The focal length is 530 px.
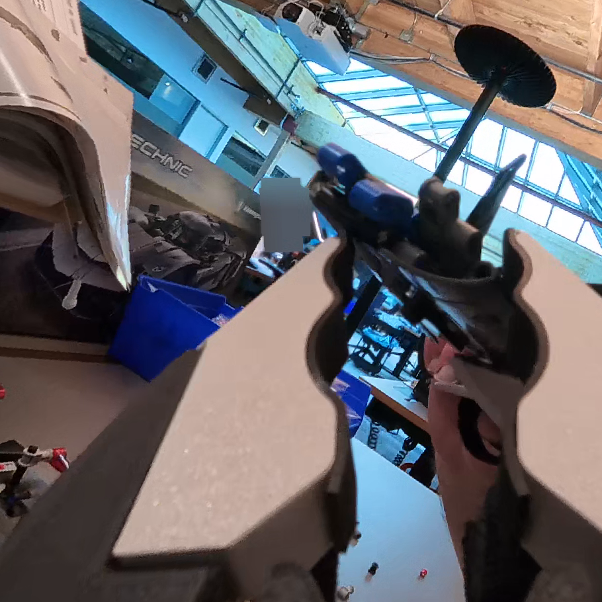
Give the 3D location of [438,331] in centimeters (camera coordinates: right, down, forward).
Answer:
(5.0, 1.1, 18.0)

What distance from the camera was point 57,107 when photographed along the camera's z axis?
0.345 meters

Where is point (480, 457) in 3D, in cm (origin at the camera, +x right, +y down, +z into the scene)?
(10.1, 8.7, 28.0)

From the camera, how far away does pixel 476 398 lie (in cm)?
19.0

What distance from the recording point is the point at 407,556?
565 mm

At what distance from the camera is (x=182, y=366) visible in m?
0.096

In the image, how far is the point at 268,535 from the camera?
68 millimetres

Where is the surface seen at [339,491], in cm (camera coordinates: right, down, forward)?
(0.6, 2.6, 7.3)

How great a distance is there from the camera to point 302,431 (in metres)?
0.079

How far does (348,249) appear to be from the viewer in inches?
4.97

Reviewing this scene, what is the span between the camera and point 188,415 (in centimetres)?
8.6

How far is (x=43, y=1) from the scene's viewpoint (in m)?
0.522
